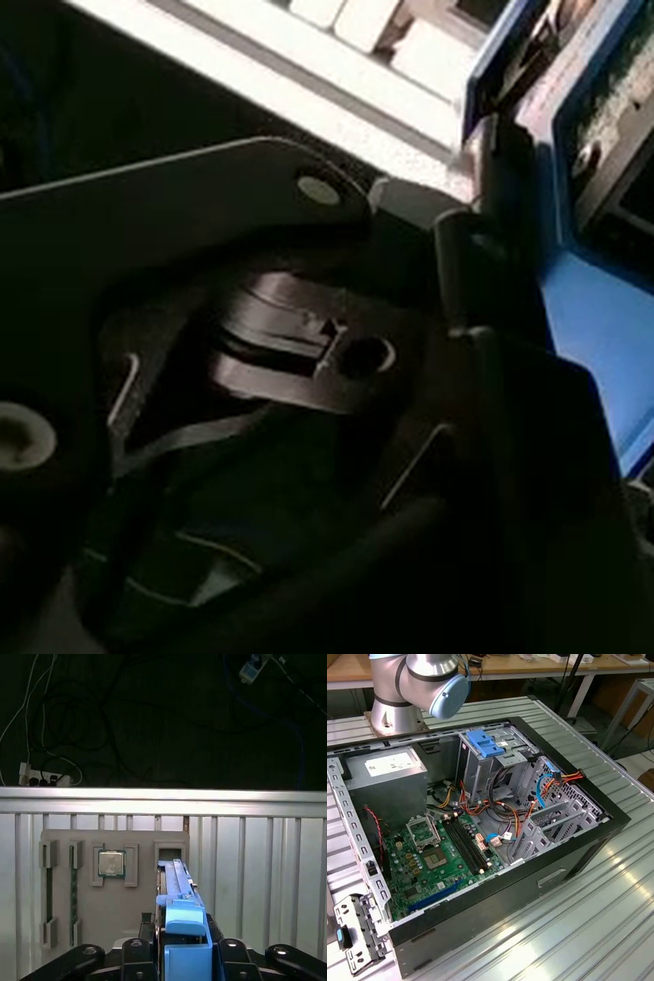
The point at (272, 507) to the point at (275, 362), how far? In cm, please. Roughly is fine. -> 150 cm
Next: the point at (64, 127) or the point at (538, 272), which is closer to the camera? -> The point at (538, 272)
What's the range from the camera to the point at (280, 491)? In cm, please. Roughly is fine. -> 157 cm
what depth is the point at (272, 507) at
In cm, please. Roughly is fine. -> 159 cm
Let me know the depth of the point at (526, 222). In cm, please. Roughly is fine. -> 13 cm
What depth does the camera see the point at (275, 362) at? In cm, please. Roughly is fine. -> 11 cm
I need to know: is the point at (581, 188) over 6 cm from the camera? -> Yes
how far apart the point at (280, 491) and the point at (526, 222)
In cm, please. Roughly is fine. -> 146 cm
